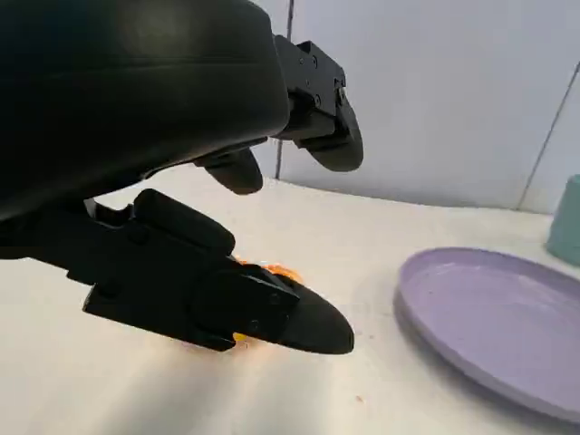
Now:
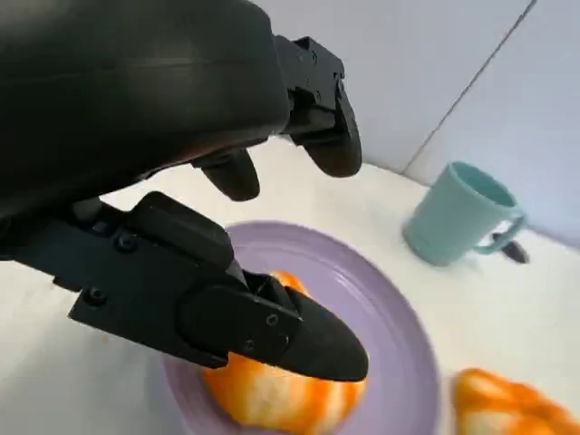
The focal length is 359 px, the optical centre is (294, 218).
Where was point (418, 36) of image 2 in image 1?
[498, 96]
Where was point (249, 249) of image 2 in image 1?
[435, 275]
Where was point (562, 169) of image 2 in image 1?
out of view
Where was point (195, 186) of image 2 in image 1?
[368, 244]
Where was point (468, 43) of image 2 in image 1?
[543, 88]
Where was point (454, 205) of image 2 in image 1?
out of view
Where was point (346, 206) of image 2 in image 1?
[486, 240]
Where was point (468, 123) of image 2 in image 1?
[566, 149]
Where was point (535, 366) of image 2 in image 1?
out of view
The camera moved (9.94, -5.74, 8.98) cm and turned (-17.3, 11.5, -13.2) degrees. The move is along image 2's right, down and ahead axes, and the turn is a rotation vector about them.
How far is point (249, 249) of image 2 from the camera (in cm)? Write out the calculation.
Same point in image 1: (435, 275)
Lens distortion: small
Corrected for the turn = (435, 275) rotated by (17.3, -11.5, 13.2) degrees = (353, 187)
Disparity in x = 353 - 249 = 104 px
Pixels from centre = 353 - 294 = 59 px
Depth = (focal length * move right - pixels from centre * move ahead) / disparity = (359 * 9.94 - 59 * 8.98) / 104 = (3568.46 - 529.82) / 104 = 3038.64 / 104 = 29.2 cm
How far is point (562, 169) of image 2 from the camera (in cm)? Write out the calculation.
Same point in image 1: out of view, so can't triangulate
Depth ~ 49.4 cm
